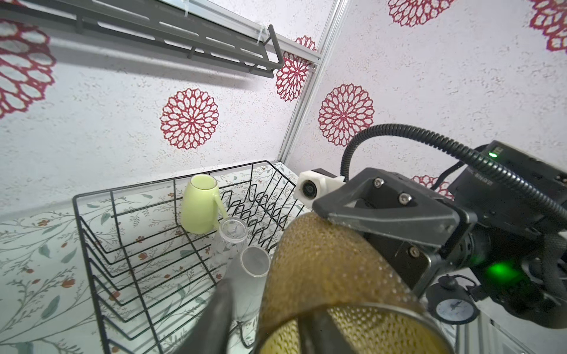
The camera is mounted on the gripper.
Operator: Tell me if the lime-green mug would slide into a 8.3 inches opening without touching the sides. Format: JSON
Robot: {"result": true}
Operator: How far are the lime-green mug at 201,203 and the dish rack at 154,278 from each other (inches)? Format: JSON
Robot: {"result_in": 5.8}
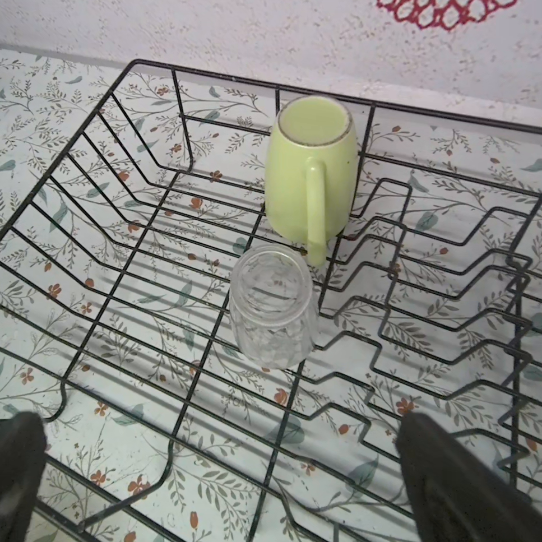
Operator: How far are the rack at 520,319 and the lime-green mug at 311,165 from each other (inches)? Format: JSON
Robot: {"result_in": 8.7}
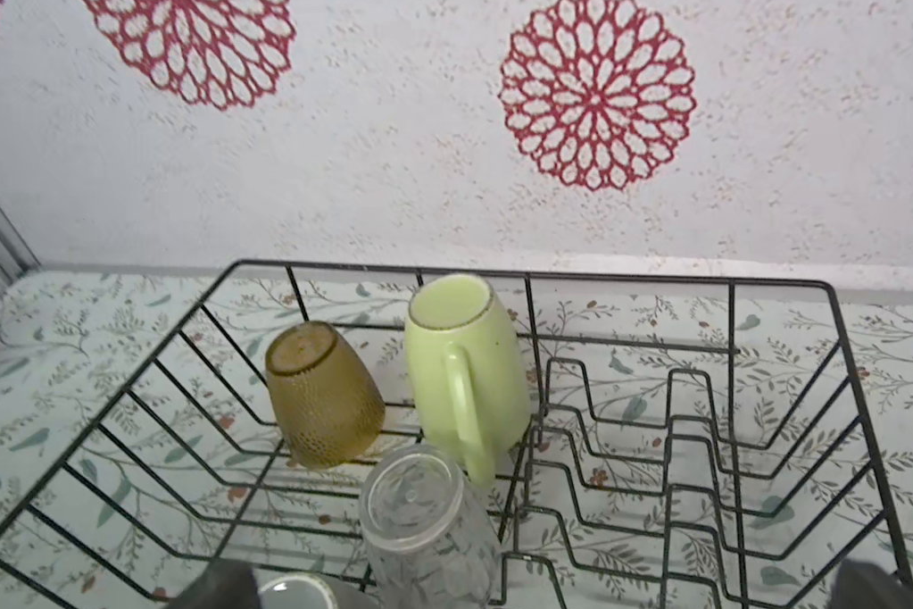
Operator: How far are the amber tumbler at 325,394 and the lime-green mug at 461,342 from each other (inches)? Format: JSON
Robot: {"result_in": 4.5}
